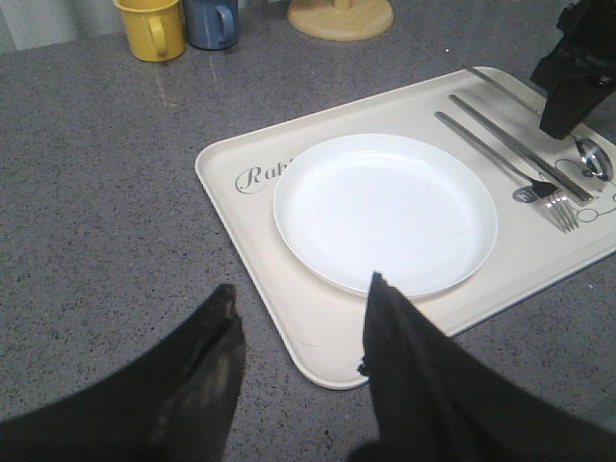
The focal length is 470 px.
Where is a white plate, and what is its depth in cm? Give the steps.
Location: (388, 204)
Endpoints: (274, 212), (495, 217)
Span in pixels = sqrt((495 - 274)^2 + (217 - 212)^2) = 221 px
True span: about 18.3 cm
Depth = focal length * true span / span in pixels = 470 * 18.3 / 221 = 38.9 cm
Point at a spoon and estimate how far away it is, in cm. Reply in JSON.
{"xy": [593, 156], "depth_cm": 44.4}
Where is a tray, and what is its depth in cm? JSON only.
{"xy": [318, 318], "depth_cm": 33.9}
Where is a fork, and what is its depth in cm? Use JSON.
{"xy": [546, 192], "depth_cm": 42.6}
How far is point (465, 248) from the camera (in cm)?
38.0
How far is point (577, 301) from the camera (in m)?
0.354
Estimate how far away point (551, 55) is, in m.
0.372
